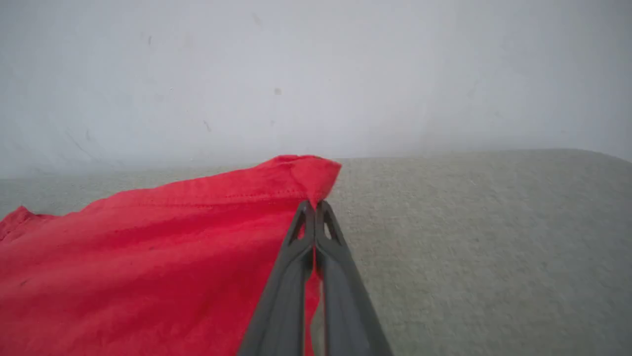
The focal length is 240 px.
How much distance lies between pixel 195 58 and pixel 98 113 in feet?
0.671

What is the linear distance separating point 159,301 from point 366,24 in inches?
13.00

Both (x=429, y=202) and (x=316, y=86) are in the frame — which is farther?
(x=316, y=86)

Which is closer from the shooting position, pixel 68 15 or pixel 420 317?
pixel 420 317

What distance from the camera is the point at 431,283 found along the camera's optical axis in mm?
178

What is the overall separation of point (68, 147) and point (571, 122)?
82.7 cm

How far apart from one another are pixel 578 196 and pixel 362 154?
0.863 ft

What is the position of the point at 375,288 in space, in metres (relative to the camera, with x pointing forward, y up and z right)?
(0.177, -0.081, 0.045)

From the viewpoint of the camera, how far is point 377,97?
1.101ft

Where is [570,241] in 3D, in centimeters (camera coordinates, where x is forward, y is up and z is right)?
(20.2, -5.6, 22.3)

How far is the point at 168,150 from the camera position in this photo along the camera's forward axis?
41.6 centimetres

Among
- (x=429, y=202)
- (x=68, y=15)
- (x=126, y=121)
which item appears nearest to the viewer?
(x=429, y=202)

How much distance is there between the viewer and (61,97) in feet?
1.167

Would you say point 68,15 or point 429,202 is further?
point 68,15

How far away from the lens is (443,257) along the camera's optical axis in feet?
0.638

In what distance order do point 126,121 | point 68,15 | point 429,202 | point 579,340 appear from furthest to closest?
point 126,121 → point 68,15 → point 429,202 → point 579,340

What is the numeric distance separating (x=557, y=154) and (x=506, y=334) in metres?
0.306

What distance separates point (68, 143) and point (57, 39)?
0.196 m

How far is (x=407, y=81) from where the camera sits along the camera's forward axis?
1.049 feet

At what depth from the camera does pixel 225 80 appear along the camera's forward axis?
33.0cm

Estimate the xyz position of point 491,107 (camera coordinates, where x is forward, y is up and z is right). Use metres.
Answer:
(0.337, 0.097, 0.250)

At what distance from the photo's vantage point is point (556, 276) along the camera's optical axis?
0.581 feet

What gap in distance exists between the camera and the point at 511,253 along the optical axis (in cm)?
19.4
